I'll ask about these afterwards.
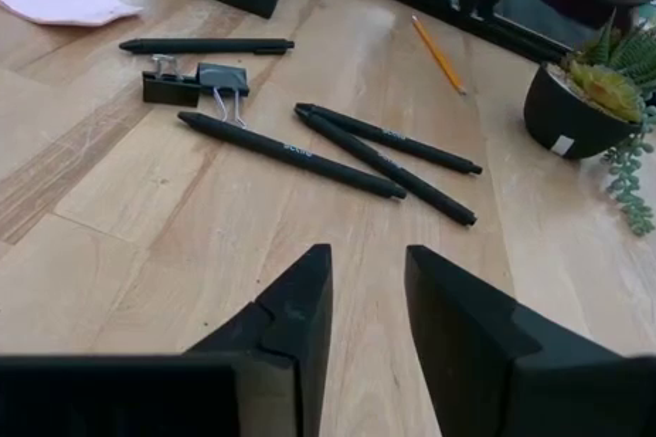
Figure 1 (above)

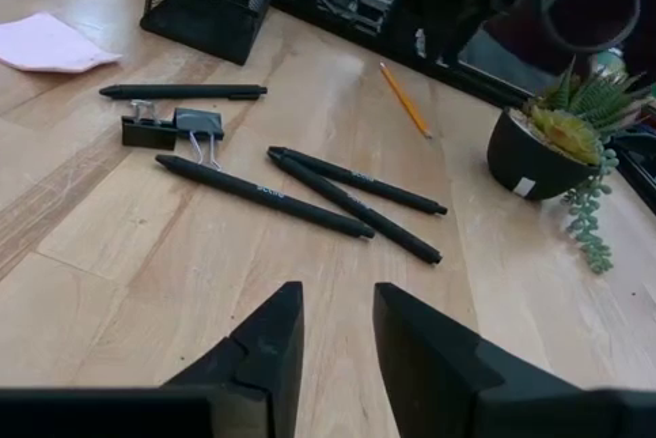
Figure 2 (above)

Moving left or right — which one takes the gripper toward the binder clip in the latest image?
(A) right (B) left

(B)

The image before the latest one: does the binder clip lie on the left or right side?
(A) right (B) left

(B)

